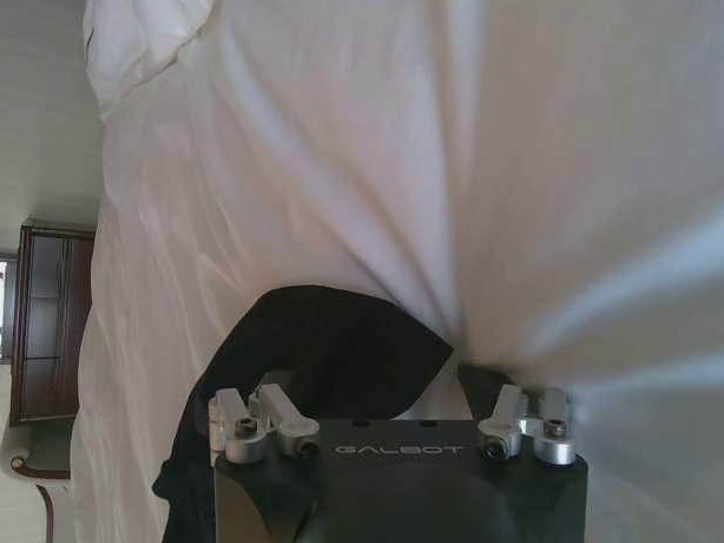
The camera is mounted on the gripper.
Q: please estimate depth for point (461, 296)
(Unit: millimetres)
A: 159
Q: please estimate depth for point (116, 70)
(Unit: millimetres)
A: 892
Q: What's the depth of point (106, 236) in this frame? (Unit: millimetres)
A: 1033
